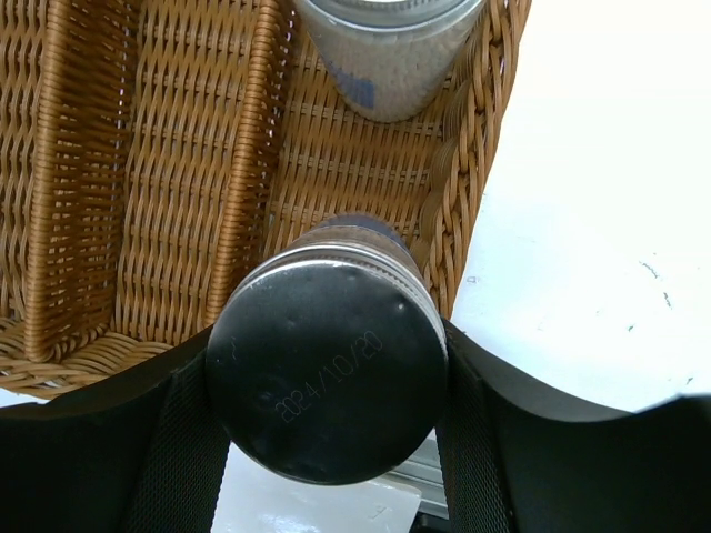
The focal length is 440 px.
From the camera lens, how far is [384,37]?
0.101m

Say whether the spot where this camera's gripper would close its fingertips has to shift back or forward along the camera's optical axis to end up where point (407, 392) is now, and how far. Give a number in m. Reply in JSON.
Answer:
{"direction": "back", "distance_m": 0.050}

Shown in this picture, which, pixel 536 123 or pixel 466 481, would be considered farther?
pixel 536 123

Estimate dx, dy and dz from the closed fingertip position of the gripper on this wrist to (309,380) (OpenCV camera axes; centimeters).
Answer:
(-0.4, 0.8, -5.1)

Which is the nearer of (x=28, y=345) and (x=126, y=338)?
(x=28, y=345)

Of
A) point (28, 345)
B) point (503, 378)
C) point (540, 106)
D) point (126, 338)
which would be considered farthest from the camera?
point (126, 338)

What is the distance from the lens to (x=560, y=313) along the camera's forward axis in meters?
0.257

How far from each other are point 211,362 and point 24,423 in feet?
0.173

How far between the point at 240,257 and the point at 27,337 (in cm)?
10.8

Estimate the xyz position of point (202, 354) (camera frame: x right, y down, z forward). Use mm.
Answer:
(-36, 19, 103)

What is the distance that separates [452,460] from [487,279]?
0.162 m

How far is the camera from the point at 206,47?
229 mm

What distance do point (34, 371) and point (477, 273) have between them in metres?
0.237

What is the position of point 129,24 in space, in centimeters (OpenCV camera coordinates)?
(-11.5, -12.7, 21.9)

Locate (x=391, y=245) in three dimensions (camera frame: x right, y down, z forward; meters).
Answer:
(0.012, -0.009, 0.144)

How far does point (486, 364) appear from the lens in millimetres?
97

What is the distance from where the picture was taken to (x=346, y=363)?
0.321 feet

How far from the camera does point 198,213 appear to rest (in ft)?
0.807

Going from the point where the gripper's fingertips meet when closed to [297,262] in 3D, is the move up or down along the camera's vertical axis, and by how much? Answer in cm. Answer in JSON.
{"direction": "up", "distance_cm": 1.9}

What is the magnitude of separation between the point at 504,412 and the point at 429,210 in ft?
0.500

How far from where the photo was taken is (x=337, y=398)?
0.326 ft

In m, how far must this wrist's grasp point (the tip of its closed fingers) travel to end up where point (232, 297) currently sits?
0.055

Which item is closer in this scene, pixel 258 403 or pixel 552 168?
pixel 258 403

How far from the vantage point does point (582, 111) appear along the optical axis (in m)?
0.235

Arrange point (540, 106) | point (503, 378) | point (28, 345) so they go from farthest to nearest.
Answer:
1. point (540, 106)
2. point (28, 345)
3. point (503, 378)

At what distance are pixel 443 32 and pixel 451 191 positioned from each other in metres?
0.087

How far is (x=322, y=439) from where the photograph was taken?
101 millimetres
